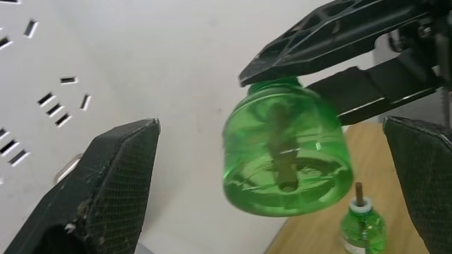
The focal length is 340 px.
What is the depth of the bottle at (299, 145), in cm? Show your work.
Physical size ~ 3.8 cm
Edges: (225, 159), (343, 137)
Size in pixels = sqrt((343 - 225)**2 + (159 - 137)**2) = 120 px
Depth = focal length * physical size / size in pixels = 340 * 3.8 / 120 = 10.8 cm
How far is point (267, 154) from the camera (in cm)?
10.3
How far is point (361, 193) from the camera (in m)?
0.321
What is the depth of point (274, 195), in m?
0.109
